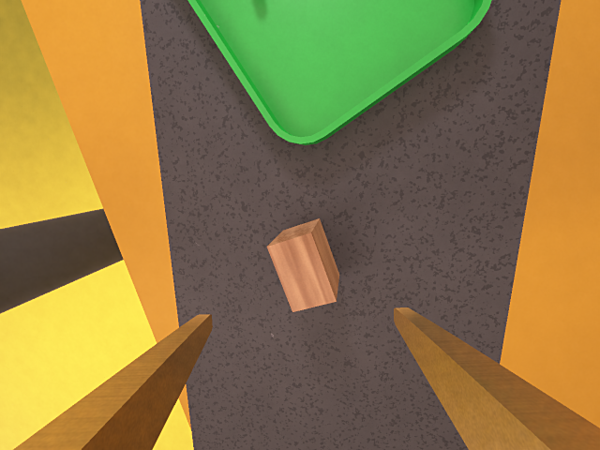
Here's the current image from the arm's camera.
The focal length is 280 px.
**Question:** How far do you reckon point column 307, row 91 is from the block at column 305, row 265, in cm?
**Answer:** I'd say 11cm.

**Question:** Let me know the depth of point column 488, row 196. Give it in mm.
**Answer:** 182mm, roughly.

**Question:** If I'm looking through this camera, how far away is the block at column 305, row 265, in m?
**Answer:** 0.17m from the camera.

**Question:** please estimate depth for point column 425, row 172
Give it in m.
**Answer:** It's 0.19m away.

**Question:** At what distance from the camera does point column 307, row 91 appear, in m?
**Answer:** It's 0.19m away.

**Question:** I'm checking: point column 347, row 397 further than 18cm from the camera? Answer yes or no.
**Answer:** yes

